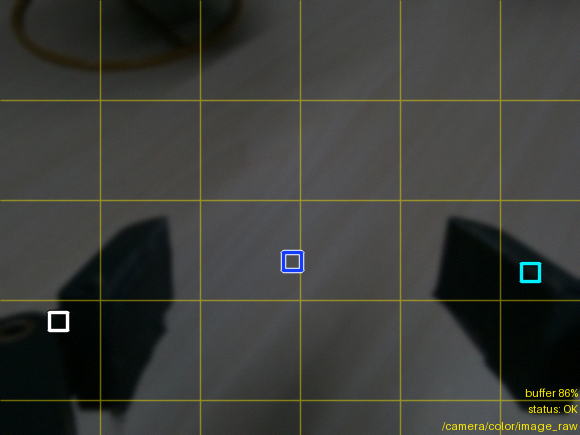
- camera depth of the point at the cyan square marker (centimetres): 7.4
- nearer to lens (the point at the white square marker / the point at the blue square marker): point at the white square marker
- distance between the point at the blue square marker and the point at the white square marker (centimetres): 11.1
